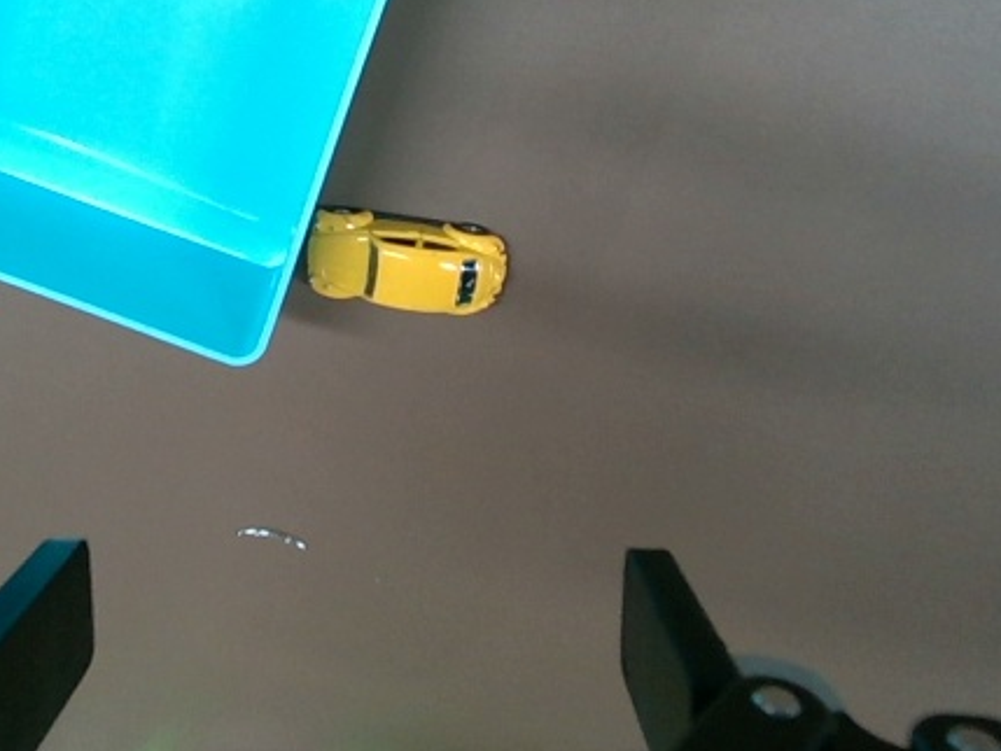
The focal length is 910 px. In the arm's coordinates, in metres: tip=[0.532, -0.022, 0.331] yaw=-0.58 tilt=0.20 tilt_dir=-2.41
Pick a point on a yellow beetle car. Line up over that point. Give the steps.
Yellow beetle car: pixel (416, 264)
Where the gripper would land: (427, 199)
Offset right in the image: about -0.005 m
Offset up in the image: about -0.027 m
Image right, in the arm's axes = (cos(yaw), sin(yaw)) = (cos(-0.58), sin(-0.58)) = (0.836, -0.548)
Image up, in the arm's axes = (-sin(yaw), cos(yaw)) = (0.548, 0.836)
Move = offset right * image right + offset up * image up = -0.005 * (0.836, -0.548) + (-0.027) * (0.548, 0.836) = (-0.019, -0.020) m
New position = tip + move = (0.532, -0.022) + (-0.019, -0.020) = (0.513, -0.042) m
Length of the move = sqrt((-0.019)^2 + (-0.020)^2) = 0.028 m
Lined up before the move (within 0.02 m)? 0.028 >= 0.02, so no
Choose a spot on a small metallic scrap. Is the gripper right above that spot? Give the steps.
Small metallic scrap: pixel (246, 532)
Where the gripper would land: (427, 199)
Offset right in the image: about -0.117 m
Offset up in the image: about -0.213 m
Image right, in the arm's axes = (cos(yaw), sin(yaw)) = (cos(-0.58), sin(-0.58)) = (0.836, -0.548)
Image up, in the arm's axes = (-sin(yaw), cos(yaw)) = (0.548, 0.836)
Move = offset right * image right + offset up * image up = -0.117 * (0.836, -0.548) + (-0.213) * (0.548, 0.836) = (-0.215, -0.114) m
New position = tip + move = (0.532, -0.022) + (-0.215, -0.114) = (0.317, -0.136) m
Length of the move = sqrt((-0.215)^2 + (-0.114)^2) = 0.243 m
Lined up (within 0.02 m)? 0.243 >= 0.02, so no
